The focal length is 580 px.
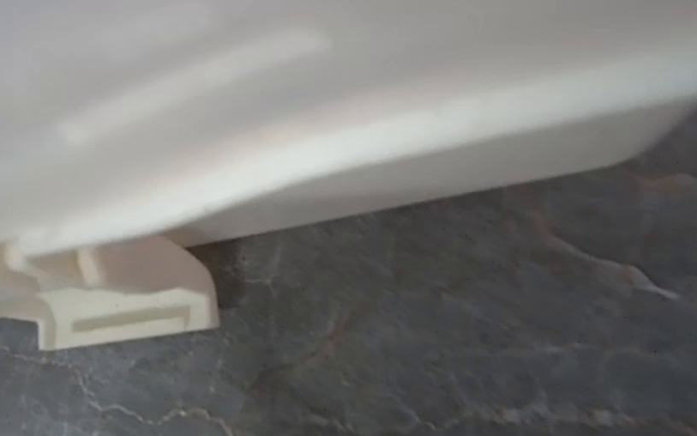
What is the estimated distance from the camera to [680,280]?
0.12m

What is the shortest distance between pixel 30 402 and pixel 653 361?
0.478 feet

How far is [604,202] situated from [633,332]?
0.02m

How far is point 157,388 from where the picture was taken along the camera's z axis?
0.14 metres

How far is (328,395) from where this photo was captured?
0.421 ft

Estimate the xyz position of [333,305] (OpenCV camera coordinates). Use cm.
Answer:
(-0.4, 1.8, 13.1)

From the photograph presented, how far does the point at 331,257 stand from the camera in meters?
0.13

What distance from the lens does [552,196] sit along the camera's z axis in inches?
4.92

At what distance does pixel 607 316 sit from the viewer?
12.0 cm

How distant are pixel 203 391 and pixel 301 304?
3.1 centimetres

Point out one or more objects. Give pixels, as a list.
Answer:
- white latch (122, 309)

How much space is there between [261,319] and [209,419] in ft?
0.08

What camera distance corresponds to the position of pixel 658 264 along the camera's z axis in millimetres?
119

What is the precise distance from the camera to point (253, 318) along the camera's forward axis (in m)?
0.14

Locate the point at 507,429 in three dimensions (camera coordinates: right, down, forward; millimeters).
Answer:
(30, 39, 120)
